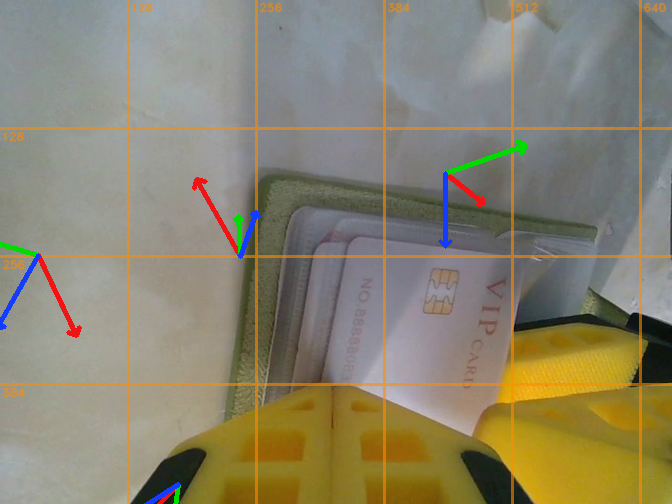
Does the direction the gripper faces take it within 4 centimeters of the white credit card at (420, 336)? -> yes
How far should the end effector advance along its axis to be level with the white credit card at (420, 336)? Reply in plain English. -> Only counting the approach direction, the white credit card at (420, 336) is forward of the fingertip plane by 1.2 centimeters.
